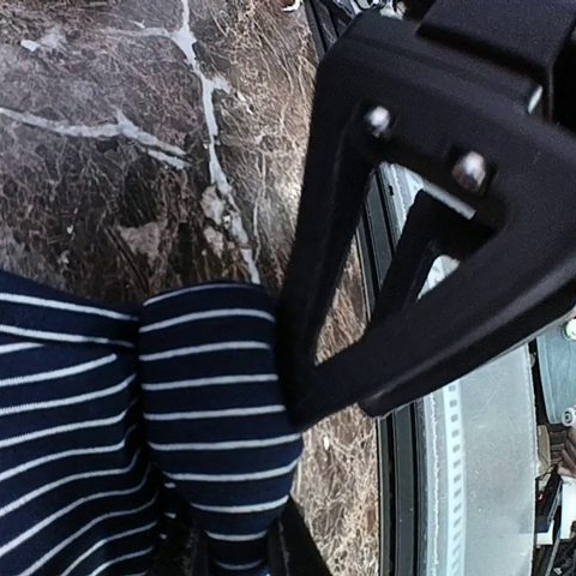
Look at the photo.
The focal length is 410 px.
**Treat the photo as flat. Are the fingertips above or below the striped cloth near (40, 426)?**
below

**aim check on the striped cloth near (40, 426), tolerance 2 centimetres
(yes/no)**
no

